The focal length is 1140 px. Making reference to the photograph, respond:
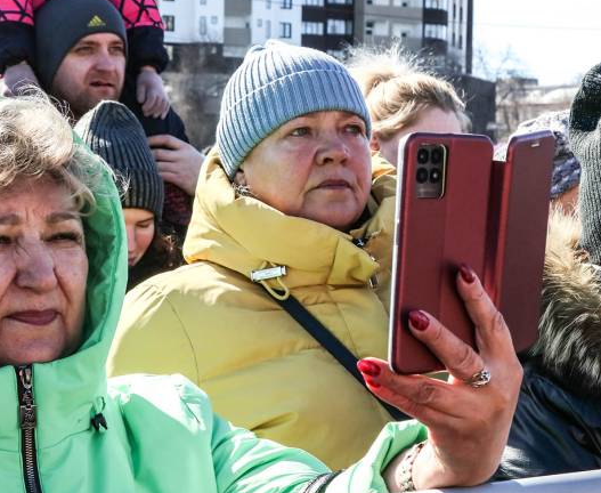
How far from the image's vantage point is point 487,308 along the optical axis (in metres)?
1.48

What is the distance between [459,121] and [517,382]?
2791mm

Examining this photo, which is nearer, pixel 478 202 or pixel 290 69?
pixel 478 202

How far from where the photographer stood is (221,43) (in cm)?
7385

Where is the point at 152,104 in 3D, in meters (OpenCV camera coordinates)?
(-0.58, -0.56, 4.46)

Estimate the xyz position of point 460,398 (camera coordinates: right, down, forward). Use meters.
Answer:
(0.21, 0.20, 1.53)

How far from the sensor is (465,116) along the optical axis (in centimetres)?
441

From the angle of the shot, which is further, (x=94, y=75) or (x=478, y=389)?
(x=94, y=75)

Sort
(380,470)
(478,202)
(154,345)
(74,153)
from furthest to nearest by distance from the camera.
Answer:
(154,345)
(74,153)
(380,470)
(478,202)

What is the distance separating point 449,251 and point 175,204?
2888 millimetres

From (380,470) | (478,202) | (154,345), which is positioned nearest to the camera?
(478,202)

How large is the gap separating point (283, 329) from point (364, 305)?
233 millimetres

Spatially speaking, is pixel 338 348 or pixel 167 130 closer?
pixel 338 348

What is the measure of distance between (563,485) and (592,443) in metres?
0.63

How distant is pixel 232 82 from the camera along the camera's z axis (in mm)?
3343

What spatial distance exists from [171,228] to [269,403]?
1.62 meters

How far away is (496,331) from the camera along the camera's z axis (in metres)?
1.51

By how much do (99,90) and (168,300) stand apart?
164cm

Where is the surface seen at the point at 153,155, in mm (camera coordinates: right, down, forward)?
(-493, -304, 3833)

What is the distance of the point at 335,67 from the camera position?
316 cm

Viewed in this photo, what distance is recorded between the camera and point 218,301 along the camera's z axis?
2812mm

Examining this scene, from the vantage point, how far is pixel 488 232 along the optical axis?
4.95 ft

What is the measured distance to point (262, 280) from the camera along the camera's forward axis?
2849mm
